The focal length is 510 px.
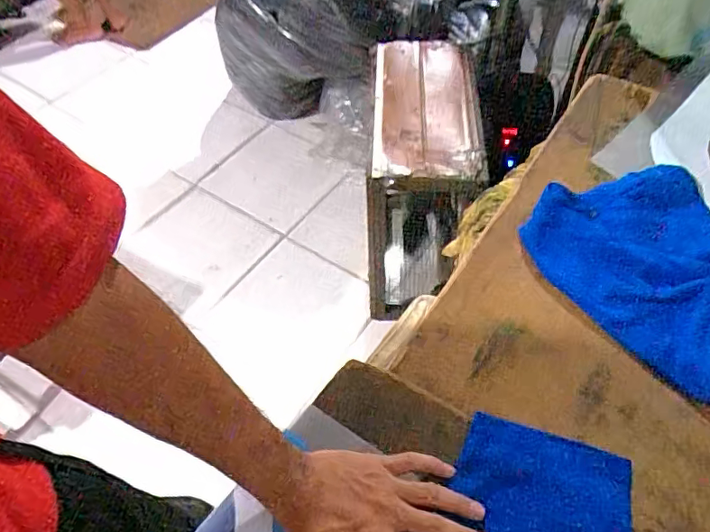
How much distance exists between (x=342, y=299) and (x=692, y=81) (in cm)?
105.2

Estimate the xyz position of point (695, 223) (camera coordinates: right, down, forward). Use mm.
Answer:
(398, -50, 581)

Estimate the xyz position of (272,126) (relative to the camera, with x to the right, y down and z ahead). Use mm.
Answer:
(-305, -522, 1941)

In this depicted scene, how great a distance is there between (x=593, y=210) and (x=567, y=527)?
13.93 inches

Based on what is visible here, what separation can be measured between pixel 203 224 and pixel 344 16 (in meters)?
0.81

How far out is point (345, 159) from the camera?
1.87 metres

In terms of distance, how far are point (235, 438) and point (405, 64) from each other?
3.230 ft

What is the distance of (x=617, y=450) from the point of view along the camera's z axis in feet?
1.63

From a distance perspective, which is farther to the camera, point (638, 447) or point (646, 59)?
point (646, 59)

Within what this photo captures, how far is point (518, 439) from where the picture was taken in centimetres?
48.4

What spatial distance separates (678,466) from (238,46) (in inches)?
69.88

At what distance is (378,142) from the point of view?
1.01 meters

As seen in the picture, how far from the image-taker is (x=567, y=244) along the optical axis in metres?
0.60

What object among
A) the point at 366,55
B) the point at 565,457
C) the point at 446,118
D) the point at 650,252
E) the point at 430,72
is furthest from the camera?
the point at 366,55

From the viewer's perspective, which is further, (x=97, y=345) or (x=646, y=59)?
(x=646, y=59)

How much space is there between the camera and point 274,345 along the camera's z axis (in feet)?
5.26

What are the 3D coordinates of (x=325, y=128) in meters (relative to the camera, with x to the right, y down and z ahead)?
(-0.105, -0.493, 1.848)

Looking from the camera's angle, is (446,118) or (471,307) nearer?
(471,307)

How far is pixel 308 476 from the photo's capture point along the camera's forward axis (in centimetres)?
43.6

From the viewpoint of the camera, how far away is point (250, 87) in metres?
1.97

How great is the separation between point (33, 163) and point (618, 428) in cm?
53.6

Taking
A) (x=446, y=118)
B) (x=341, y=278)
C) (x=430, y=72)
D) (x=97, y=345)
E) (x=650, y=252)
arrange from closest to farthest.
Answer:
(x=97, y=345) < (x=650, y=252) < (x=446, y=118) < (x=430, y=72) < (x=341, y=278)

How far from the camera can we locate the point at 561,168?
26.59 inches
